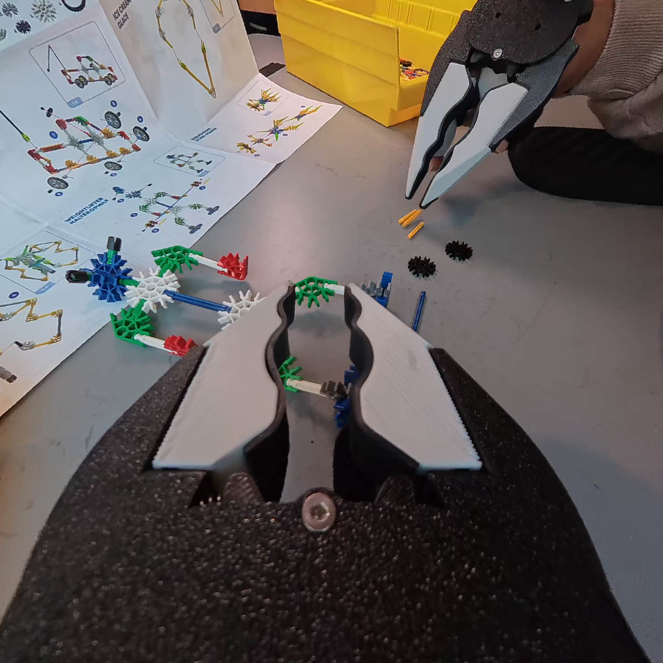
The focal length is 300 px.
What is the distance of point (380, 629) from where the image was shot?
0.042 meters

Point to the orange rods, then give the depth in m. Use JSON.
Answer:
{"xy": [409, 217], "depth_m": 0.294}

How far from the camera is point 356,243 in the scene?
278 mm

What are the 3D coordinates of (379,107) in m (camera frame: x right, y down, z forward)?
(0.063, -0.298, 0.391)

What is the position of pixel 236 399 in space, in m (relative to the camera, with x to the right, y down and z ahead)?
(-0.025, 0.017, 0.078)

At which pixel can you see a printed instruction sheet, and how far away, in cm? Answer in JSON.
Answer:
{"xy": [99, 133], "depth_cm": 32.5}

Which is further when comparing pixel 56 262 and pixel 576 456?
pixel 56 262

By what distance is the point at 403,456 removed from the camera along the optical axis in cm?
6.7

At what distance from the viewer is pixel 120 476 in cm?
6.1

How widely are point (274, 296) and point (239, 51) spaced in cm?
48.2

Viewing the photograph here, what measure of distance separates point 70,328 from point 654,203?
0.543 meters

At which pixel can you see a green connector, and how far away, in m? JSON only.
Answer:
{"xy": [313, 290], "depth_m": 0.223}

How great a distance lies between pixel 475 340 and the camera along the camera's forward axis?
223mm

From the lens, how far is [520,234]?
28.7 centimetres

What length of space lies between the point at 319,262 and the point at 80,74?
12.09 inches

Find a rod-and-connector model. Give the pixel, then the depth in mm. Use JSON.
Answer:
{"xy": [150, 290], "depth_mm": 226}

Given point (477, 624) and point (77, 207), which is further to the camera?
point (77, 207)

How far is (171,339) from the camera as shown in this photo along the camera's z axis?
0.634ft

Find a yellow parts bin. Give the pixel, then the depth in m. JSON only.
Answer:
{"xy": [338, 35], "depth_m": 0.375}

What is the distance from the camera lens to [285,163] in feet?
1.154

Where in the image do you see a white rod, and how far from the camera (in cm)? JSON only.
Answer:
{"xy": [307, 384], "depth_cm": 18.8}

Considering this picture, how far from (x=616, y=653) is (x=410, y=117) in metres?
0.505

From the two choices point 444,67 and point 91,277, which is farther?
point 444,67
